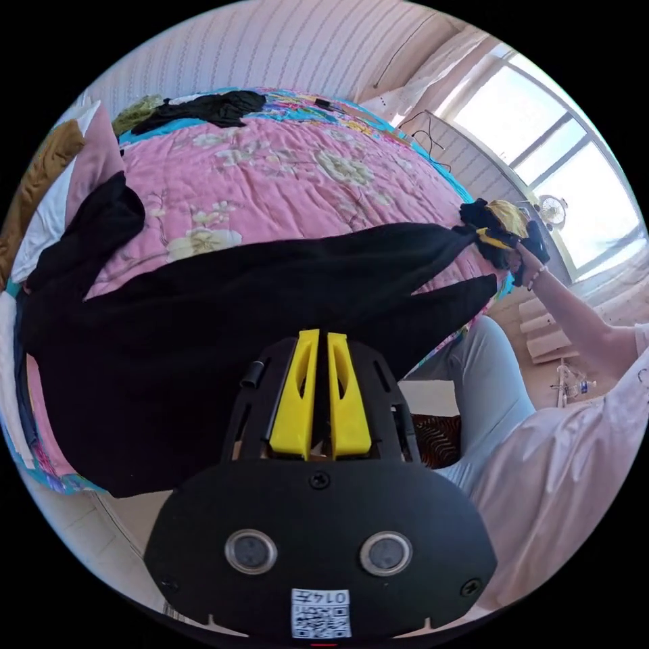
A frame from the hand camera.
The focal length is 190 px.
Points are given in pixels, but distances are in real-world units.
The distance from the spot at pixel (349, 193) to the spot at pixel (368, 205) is 5.2 cm.
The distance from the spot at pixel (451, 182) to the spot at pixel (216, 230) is 128.5 cm.
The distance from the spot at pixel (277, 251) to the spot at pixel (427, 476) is 27.4 cm.
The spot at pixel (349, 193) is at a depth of 37.3 cm.
